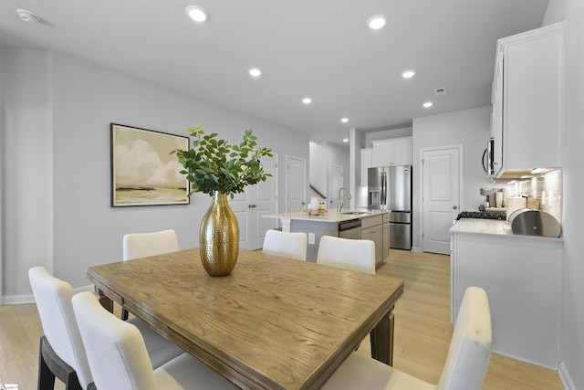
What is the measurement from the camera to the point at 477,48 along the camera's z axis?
267cm

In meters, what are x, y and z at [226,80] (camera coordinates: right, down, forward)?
(-0.88, -1.54, 3.48)

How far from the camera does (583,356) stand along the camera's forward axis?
1302 millimetres

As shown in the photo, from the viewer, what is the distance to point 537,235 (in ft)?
5.74

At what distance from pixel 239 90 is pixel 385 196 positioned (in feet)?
11.6

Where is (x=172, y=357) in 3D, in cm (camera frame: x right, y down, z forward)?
(-55, 75, 119)

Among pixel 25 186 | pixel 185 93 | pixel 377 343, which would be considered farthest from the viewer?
pixel 185 93

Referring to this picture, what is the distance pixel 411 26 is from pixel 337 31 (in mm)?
657

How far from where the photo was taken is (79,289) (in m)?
2.89

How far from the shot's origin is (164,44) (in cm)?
263

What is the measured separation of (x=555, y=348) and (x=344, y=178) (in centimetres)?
726

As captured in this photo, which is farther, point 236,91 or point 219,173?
point 236,91

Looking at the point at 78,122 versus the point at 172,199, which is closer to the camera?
the point at 78,122

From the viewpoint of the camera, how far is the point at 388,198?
5375 millimetres

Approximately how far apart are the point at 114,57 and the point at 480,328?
12.3 ft

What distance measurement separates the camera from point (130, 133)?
10.8ft

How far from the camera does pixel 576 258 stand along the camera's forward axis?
1419mm

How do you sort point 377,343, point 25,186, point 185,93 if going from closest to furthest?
point 377,343
point 25,186
point 185,93

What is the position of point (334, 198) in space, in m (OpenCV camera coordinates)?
(1.33, 0.11, 8.09)

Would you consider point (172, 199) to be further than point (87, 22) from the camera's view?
Yes

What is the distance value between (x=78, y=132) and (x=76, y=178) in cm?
51

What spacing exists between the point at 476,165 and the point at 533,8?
292cm

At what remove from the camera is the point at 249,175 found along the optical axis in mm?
1365
